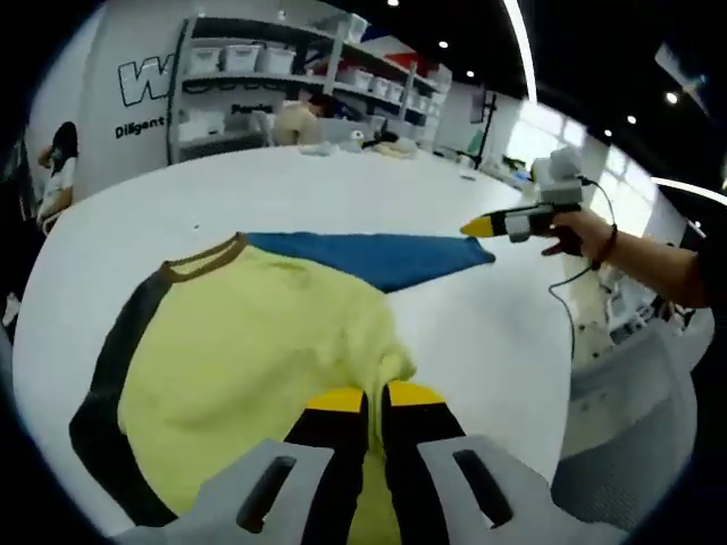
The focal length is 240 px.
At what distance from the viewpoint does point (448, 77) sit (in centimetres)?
376.3

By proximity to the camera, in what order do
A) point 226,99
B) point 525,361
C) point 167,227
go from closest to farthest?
point 525,361
point 167,227
point 226,99

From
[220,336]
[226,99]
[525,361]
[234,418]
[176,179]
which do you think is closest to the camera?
[234,418]

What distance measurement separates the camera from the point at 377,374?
0.107 metres

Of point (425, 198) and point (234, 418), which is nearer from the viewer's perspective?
point (234, 418)

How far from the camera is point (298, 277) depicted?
27.7 cm

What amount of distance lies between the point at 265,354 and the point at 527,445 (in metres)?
0.268

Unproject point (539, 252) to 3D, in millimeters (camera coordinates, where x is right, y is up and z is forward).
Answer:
(476, 54, 551)

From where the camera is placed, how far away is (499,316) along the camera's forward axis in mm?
302

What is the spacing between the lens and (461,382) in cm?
21.0

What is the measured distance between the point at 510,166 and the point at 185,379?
13.567 ft

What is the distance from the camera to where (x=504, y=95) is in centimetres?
368.9

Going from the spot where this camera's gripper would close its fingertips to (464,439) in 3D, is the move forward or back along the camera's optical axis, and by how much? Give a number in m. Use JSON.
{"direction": "back", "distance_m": 0.070}

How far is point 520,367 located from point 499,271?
21.5 centimetres

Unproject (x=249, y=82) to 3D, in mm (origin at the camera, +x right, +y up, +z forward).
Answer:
(-1252, 1994, 1713)

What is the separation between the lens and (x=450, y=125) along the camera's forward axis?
4200mm

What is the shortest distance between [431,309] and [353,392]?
0.213 meters

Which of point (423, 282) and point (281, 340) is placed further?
point (423, 282)

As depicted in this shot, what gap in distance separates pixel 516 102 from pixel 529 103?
1.089 ft

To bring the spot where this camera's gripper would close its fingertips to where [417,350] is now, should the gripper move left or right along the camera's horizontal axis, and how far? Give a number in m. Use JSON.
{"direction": "right", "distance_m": 0.053}

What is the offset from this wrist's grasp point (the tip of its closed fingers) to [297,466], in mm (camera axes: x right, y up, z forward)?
(-16, 0, -78)

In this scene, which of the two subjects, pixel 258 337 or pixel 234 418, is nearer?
pixel 234 418

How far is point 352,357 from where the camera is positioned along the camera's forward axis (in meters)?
0.117

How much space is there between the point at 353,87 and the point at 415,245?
8.799 feet

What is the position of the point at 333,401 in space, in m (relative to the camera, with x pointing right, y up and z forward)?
(-0.014, -0.051, 0.086)

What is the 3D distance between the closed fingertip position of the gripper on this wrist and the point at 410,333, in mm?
137

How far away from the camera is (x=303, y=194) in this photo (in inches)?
19.60
